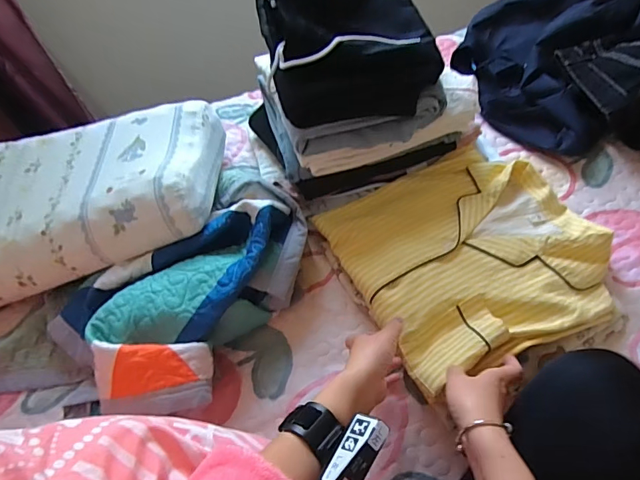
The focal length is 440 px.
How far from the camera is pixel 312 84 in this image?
579 millimetres

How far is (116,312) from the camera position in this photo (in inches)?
20.78

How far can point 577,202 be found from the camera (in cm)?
68.2

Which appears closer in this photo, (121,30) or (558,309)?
(558,309)

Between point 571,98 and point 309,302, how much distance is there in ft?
1.865

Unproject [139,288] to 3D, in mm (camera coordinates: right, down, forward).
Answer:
(-213, 60, 550)

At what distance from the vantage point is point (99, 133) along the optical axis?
73.5cm

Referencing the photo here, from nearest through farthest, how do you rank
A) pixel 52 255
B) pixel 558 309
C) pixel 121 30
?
pixel 558 309
pixel 52 255
pixel 121 30

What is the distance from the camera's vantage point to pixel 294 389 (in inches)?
22.63

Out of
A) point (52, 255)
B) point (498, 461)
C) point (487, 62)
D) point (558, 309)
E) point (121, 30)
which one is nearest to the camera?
point (498, 461)

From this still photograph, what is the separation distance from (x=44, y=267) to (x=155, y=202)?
181mm

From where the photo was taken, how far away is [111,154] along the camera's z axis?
689 millimetres

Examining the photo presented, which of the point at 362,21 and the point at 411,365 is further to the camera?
the point at 362,21

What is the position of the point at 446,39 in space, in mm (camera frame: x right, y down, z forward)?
(284, -437, 969)

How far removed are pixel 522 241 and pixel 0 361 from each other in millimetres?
722

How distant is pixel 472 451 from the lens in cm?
36.5

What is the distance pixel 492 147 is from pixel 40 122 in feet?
3.292

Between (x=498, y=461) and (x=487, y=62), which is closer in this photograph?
(x=498, y=461)

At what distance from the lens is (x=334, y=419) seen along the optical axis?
38.7 centimetres

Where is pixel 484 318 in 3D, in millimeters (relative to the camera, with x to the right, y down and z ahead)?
(211, 100, 528)

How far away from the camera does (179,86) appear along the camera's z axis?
59.46 inches

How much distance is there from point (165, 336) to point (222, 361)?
0.108 metres

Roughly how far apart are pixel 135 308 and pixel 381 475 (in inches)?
13.90
